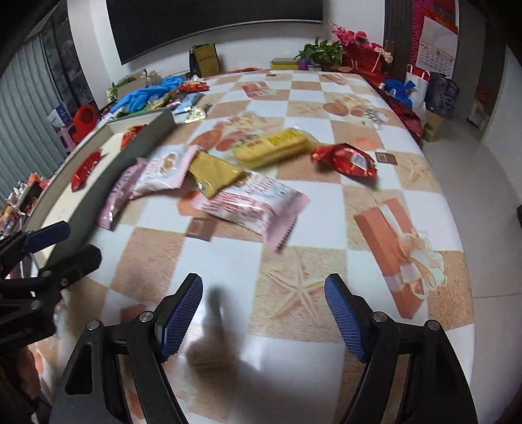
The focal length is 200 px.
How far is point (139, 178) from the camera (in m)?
0.19
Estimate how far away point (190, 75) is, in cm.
120.2
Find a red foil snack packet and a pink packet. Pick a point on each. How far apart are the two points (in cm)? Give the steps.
Red foil snack packet: pixel (131, 133), depth ~ 22.7 cm
Pink packet: pixel (256, 202), depth ~ 13.8 cm
Difference across the image ~ 22.3 cm
Depth difference = 22.7 - 13.8 = 8.9 cm
Total distance = sqrt(difference across the image**2 + depth difference**2) = sqrt(22.3**2 + 8.9**2) = 24.0 cm
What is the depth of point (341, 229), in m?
0.14
